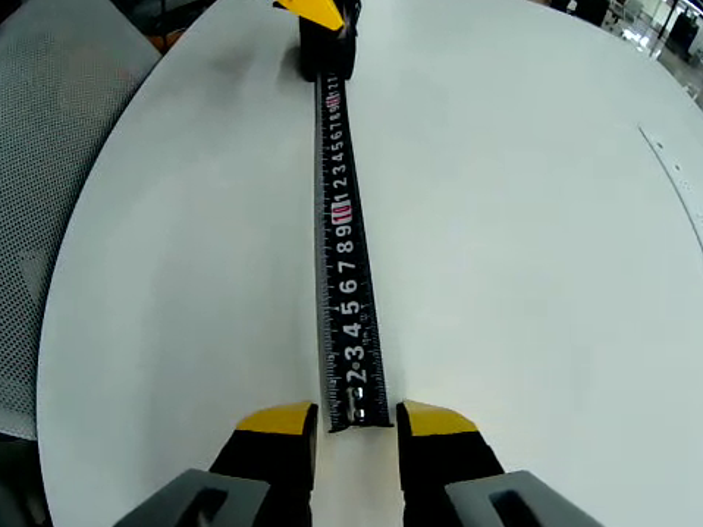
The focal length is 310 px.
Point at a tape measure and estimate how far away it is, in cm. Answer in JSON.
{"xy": [354, 378], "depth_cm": 11.9}
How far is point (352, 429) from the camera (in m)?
0.12
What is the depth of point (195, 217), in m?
0.17
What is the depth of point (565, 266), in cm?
15.6
